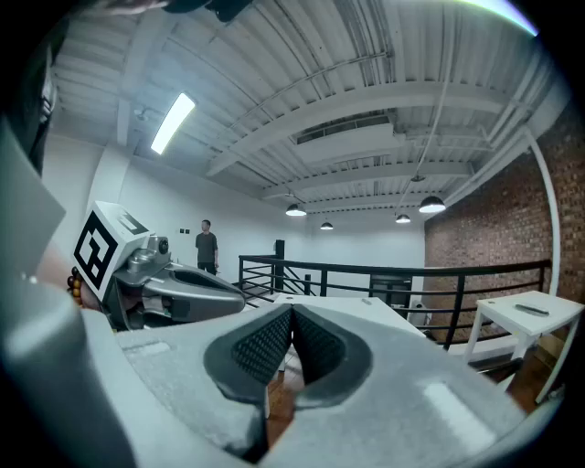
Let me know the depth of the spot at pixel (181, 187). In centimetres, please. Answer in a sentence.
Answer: The estimated depth of the spot at pixel (181, 187) from the camera is 234.1 centimetres.
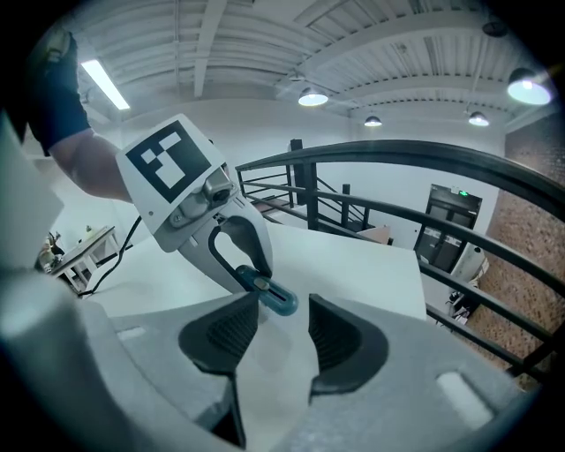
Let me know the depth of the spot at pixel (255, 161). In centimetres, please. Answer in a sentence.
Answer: The estimated depth of the spot at pixel (255, 161) from the camera is 118.0 centimetres.
